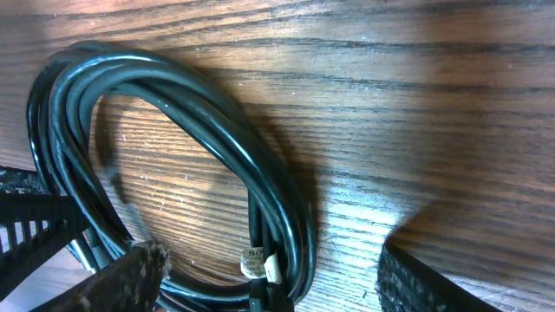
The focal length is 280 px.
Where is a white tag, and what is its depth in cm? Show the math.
Pixel: (253, 271)
Edge pixels: (250, 248), (254, 278)
Size in the image = sqrt((254 - 250)^2 + (278 - 248)^2) = 30 px
True size ≈ 1.1 cm
Depth = focal length * true size / size in the image = 280 * 1.1 / 30 = 10.3 cm
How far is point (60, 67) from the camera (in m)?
0.119
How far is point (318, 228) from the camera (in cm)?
10.3
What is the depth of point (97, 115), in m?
0.130
